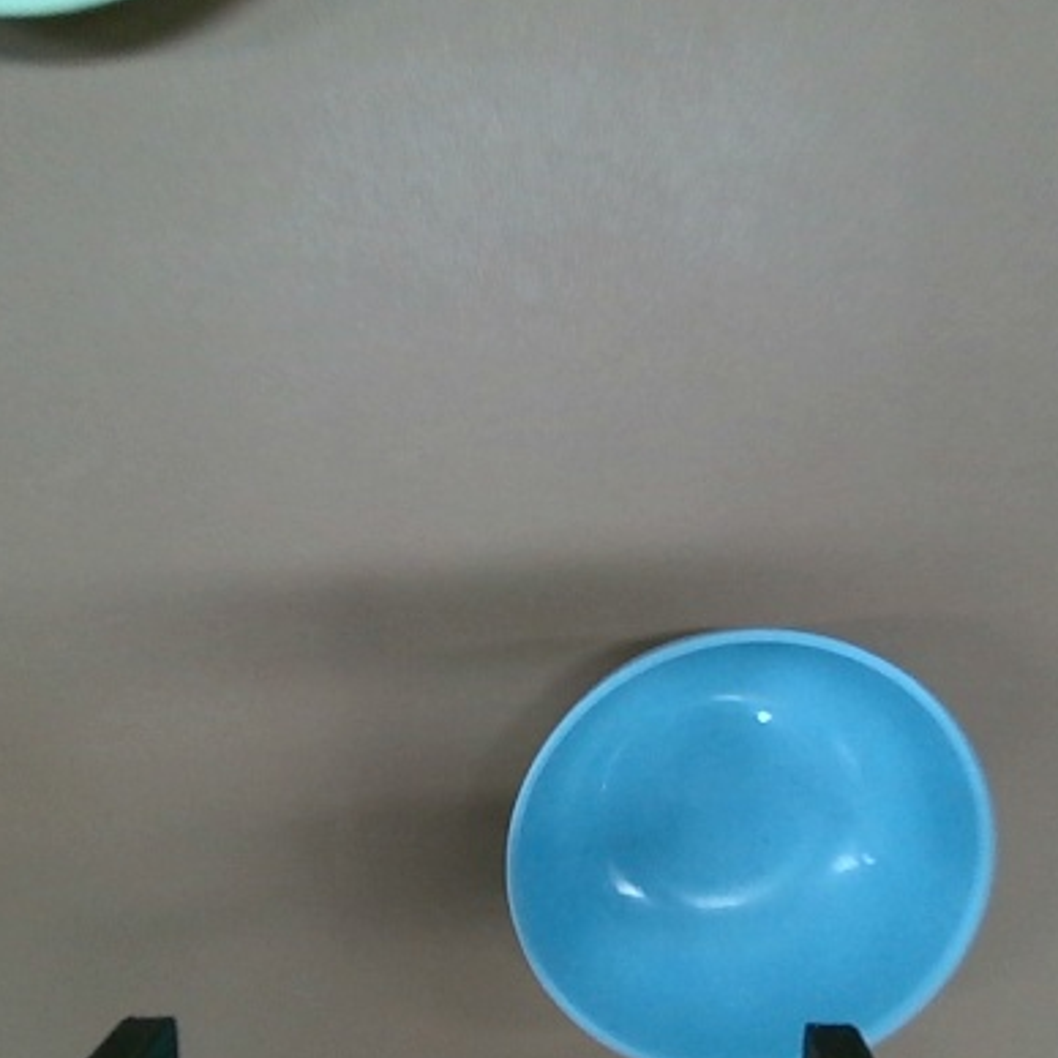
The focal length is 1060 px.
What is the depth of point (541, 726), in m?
0.337
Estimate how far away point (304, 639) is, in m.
0.327
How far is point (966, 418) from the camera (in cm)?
31.5
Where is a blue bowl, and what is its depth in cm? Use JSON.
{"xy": [751, 854], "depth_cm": 34.3}
